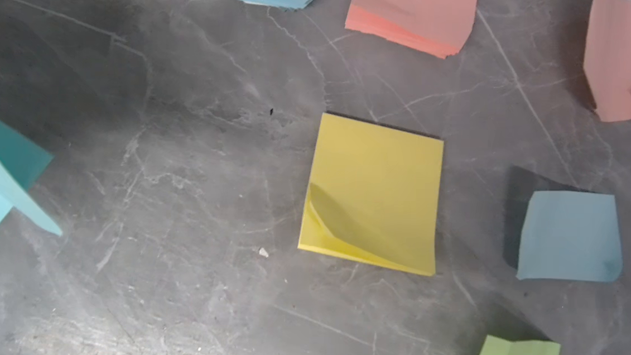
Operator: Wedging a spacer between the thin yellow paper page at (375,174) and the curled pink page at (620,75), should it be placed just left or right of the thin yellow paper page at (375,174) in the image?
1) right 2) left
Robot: 1)
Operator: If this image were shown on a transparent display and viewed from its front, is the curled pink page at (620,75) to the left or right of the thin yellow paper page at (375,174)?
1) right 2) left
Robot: 1)
